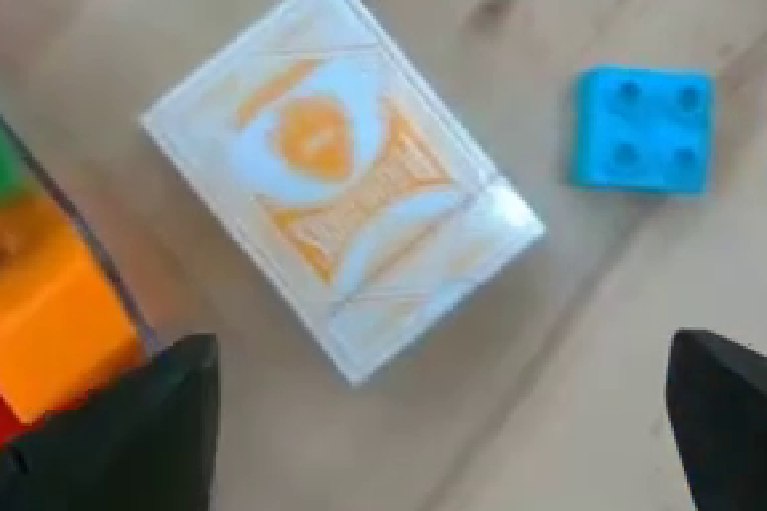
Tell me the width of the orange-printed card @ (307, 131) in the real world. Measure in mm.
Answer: 64 mm.
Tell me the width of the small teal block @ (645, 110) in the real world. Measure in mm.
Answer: 36 mm.
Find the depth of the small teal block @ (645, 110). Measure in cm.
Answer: 22.9 cm.
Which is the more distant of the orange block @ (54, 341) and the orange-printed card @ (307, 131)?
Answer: The orange-printed card.
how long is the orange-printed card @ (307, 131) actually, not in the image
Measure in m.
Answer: 0.089 m.
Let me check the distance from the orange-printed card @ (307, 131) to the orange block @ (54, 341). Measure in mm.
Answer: 85 mm.
